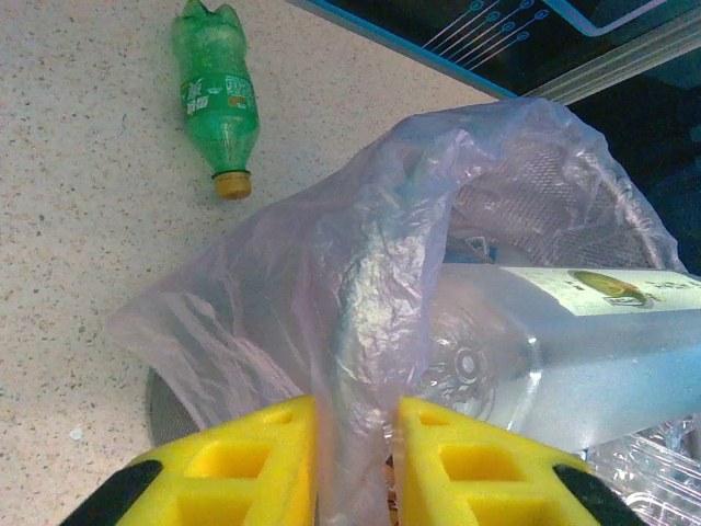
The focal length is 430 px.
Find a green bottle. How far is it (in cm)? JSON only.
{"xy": [217, 95], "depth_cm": 33.4}
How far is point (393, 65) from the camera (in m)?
0.560
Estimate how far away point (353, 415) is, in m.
0.079
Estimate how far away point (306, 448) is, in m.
0.071
